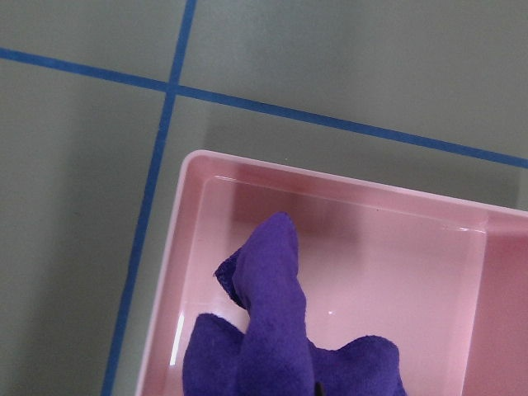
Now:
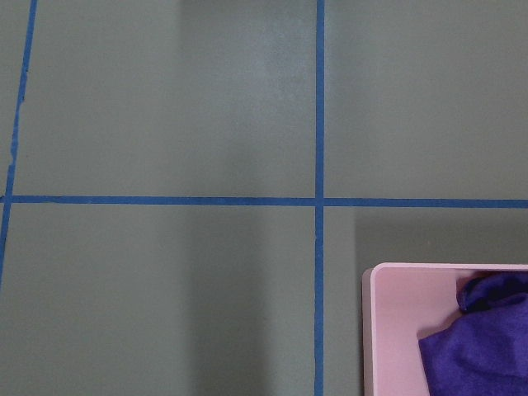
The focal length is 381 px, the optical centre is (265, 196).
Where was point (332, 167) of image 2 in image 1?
[194, 49]
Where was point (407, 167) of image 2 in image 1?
[282, 69]
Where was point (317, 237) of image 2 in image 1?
[159, 128]
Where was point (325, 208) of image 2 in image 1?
[177, 95]
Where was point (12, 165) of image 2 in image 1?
out of view
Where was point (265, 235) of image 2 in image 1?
[96, 114]
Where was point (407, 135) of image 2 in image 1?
[289, 32]
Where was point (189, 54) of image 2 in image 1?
out of view
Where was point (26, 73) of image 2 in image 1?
out of view
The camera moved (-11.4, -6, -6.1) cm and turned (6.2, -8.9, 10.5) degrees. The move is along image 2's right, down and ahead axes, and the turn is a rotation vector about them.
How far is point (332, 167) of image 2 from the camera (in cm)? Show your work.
In image 1: (194, 49)
Lens distortion: small
Without the rotation = (194, 49) rotated by (-6.2, 8.9, -10.5) degrees = (235, 106)
Shift in x = 235 - 332 = -97 px
Pixels from centre = 235 - 265 = -30 px
Depth = (focal length * move right - pixels from centre * move ahead) / shift = (381 * (-11.4) - (-30) * (-6.1)) / (-97) = (-4343.4 - 183) / (-97) = -4526.4 / (-97) = 46.7 cm
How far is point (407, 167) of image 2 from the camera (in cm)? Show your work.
In image 1: (282, 69)
Lens distortion: small
Without the rotation = (282, 69) rotated by (-6.2, 8.9, -10.5) degrees = (321, 105)
Shift in x = 321 - 407 = -86 px
Pixels from centre = 321 - 265 = 56 px
Depth = (focal length * move right - pixels from centre * move ahead) / shift = (381 * (-11.4) - 56 * (-6.1)) / (-86) = (-4343.4 - (-341.6)) / (-86) = -4001.8 / (-86) = 46.5 cm
